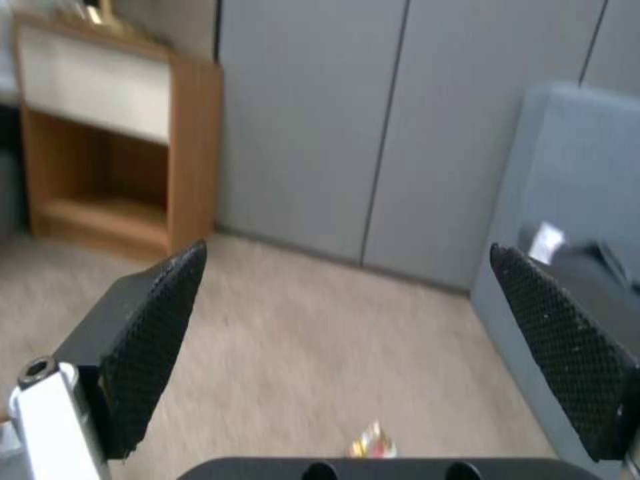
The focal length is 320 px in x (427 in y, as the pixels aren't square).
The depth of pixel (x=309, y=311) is 88.9 cm.
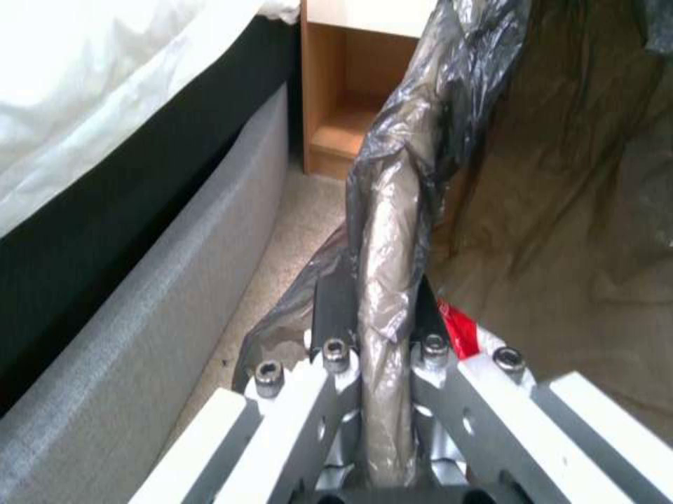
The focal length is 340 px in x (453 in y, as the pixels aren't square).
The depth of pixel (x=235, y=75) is 55.1 cm.
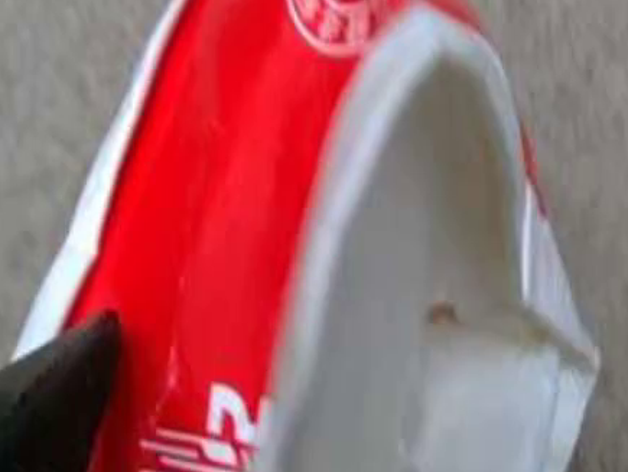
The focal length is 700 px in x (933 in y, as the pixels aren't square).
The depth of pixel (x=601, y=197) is 19.3 cm.
